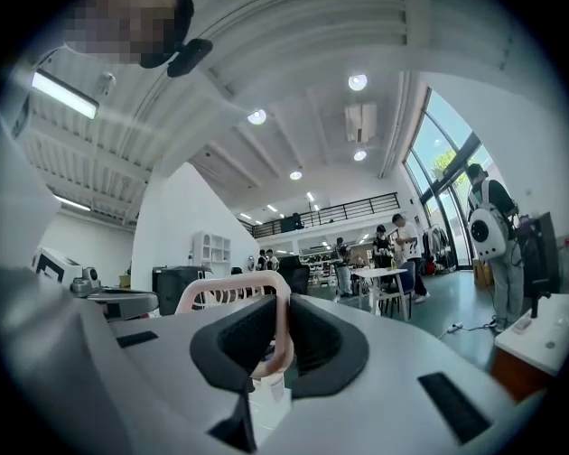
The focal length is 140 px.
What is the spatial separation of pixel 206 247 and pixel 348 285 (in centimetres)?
368.7

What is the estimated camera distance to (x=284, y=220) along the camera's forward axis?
22.695 feet

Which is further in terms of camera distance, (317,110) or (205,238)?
(317,110)

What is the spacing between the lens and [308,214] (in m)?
6.822

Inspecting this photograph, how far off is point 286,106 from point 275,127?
3.250ft

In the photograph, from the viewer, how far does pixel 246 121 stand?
4.082 meters

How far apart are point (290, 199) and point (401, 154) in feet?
18.303

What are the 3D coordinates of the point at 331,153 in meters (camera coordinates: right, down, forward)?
(2.188, -3.464, 5.771)

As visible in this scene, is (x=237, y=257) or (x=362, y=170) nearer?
(x=237, y=257)

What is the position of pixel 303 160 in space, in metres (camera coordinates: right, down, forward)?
(0.943, -3.265, 6.173)

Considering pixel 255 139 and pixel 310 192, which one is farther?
pixel 310 192

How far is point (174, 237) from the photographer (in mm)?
2122

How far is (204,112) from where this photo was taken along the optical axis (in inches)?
40.51

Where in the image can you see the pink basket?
(229, 288)

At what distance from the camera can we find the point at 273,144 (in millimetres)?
5290

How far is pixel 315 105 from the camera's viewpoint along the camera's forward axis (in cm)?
358.5

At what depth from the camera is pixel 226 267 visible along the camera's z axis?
3.222m

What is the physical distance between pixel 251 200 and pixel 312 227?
3.750 meters
